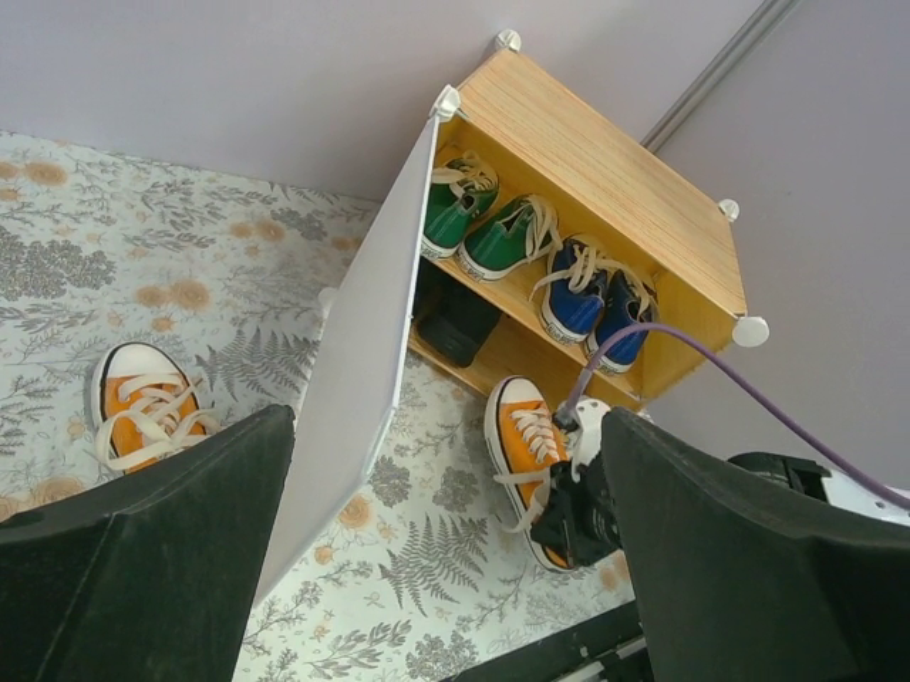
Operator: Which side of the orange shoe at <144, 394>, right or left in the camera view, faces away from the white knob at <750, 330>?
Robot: left
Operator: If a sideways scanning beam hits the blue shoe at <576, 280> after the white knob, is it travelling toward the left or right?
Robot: left
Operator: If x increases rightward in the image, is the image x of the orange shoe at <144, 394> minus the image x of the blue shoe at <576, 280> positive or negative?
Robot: negative
